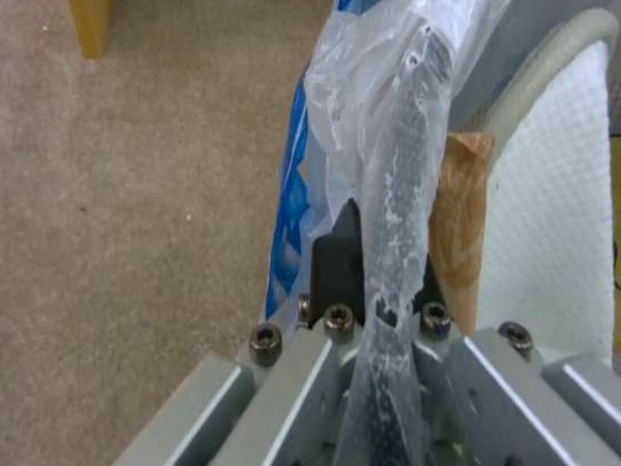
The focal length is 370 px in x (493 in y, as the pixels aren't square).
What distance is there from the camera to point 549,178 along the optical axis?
0.410 ft

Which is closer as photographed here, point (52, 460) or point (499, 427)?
point (499, 427)

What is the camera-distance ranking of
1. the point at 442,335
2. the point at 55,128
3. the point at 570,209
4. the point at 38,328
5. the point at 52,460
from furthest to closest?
the point at 55,128 → the point at 38,328 → the point at 52,460 → the point at 570,209 → the point at 442,335

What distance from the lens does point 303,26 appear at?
0.654 metres

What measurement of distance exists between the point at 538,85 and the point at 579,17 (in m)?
0.023

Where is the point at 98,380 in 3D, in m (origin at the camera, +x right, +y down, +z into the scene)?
(-0.192, 0.101, 0.344)

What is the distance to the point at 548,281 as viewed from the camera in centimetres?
13.9

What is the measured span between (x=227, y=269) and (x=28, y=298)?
7.36 inches

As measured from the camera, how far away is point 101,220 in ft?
1.365

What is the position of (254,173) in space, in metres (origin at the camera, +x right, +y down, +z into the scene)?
(-0.072, -0.058, 0.485)

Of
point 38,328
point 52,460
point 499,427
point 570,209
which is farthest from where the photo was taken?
point 38,328

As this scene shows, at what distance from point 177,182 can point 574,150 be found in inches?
16.57

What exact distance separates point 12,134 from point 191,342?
0.292m

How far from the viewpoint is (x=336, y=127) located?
0.124m

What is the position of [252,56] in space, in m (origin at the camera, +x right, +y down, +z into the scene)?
(-0.091, -0.210, 0.589)

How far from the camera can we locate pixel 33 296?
36.7 centimetres

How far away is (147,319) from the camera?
14.83 inches

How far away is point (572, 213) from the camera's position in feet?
0.418

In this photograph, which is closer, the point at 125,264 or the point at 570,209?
the point at 570,209

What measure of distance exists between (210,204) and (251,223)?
0.053m

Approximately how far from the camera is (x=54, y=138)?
0.452m

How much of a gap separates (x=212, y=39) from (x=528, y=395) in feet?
2.017

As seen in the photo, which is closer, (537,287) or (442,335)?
(442,335)
